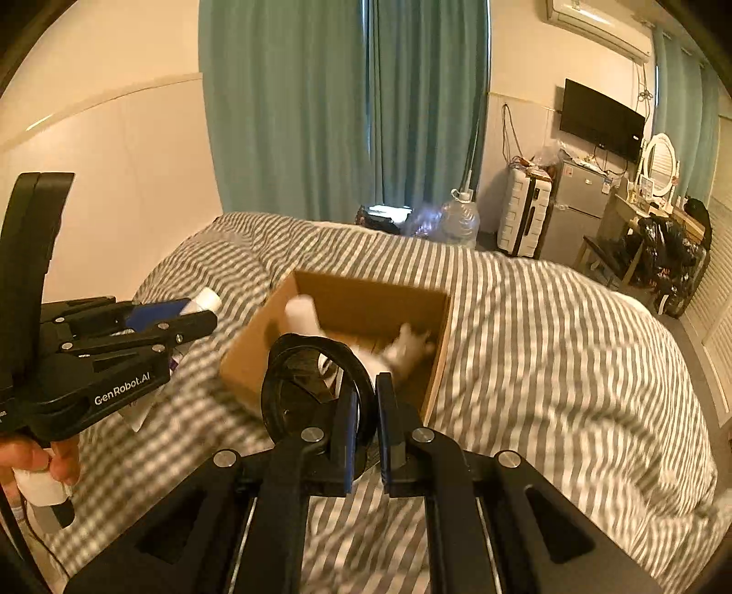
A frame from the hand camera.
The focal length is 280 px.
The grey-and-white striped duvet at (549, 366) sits 0.29 metres from the camera.
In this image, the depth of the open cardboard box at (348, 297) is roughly 0.39 metres.
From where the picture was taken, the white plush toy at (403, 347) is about 0.36 metres away.
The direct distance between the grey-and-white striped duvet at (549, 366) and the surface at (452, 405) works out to 0.13 metres.
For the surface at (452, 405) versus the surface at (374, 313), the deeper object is the surface at (374, 313).
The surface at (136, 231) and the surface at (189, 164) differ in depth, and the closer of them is the surface at (136, 231).
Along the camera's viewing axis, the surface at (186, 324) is 0.17 metres out.
